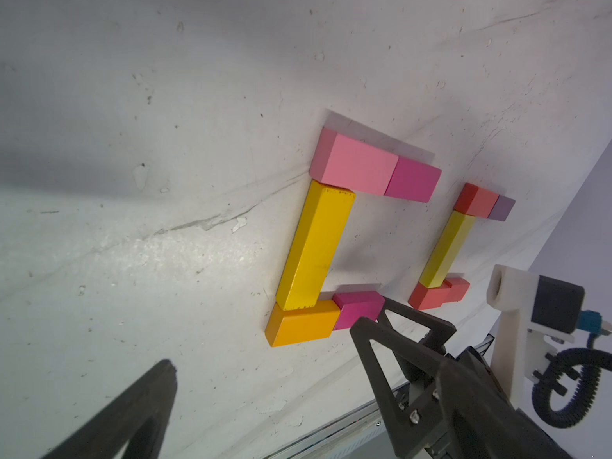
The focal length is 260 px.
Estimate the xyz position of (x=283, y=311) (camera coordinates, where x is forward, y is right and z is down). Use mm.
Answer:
(197, -17, 57)

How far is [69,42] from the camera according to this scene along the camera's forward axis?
0.09 m

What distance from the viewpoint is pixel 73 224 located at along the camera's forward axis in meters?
0.12

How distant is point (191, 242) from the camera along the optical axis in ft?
0.49

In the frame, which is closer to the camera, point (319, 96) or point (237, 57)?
point (237, 57)

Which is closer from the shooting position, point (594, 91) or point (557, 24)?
point (557, 24)

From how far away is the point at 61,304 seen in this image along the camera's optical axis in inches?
5.07

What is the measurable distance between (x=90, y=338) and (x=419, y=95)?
0.822 ft

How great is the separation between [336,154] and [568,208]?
70.5cm

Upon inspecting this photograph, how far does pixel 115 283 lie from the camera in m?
0.14

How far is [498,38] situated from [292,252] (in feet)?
0.75

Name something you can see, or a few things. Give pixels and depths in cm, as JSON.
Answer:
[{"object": "purple block", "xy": [502, 208], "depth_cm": 32.5}]

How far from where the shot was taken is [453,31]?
0.18m

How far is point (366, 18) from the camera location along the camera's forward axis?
0.472 feet

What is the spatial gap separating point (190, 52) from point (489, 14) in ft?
0.71

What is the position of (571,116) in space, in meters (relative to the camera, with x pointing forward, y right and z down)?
(0.352, 0.363, -0.145)

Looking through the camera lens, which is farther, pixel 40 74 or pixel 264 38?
pixel 264 38

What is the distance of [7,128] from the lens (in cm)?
9.5
